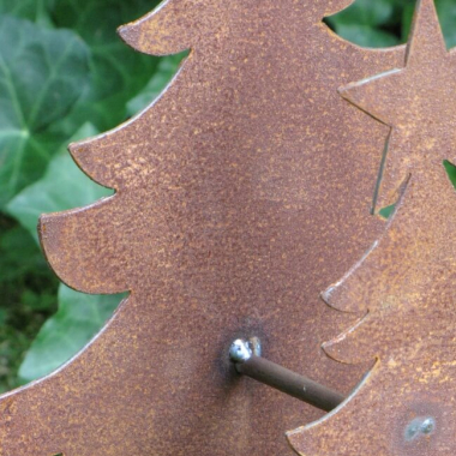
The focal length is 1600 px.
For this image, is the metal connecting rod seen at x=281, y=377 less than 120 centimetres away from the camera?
yep
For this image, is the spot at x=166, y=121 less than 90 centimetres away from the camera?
yep
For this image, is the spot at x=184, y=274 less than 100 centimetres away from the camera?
yep
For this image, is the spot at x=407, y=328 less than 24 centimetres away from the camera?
nope
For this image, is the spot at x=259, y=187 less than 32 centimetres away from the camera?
nope
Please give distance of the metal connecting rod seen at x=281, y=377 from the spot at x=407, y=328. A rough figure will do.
3 inches
